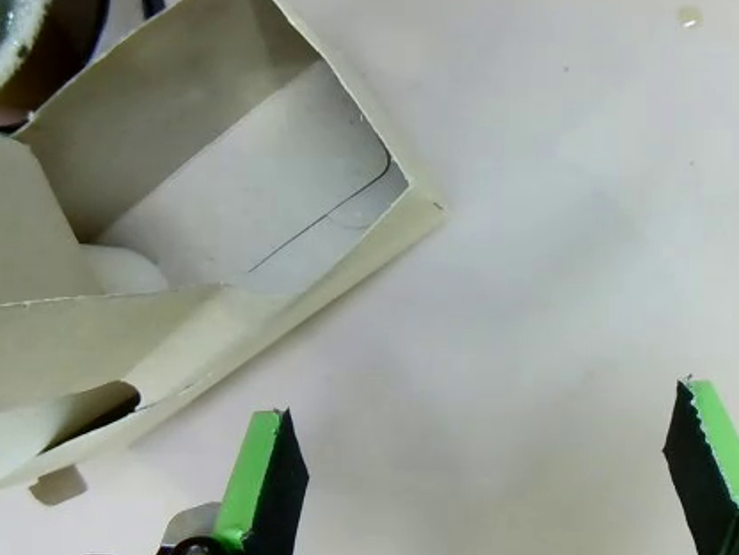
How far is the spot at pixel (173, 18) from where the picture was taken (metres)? 0.179 metres
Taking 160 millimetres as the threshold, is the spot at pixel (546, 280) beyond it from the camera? yep
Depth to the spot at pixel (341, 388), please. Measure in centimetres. 25.0 centimetres
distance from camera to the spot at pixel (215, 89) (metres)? 0.231 metres
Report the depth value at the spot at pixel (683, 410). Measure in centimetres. 12.1 centimetres
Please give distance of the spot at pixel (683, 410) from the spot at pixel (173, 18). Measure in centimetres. 17.4 centimetres
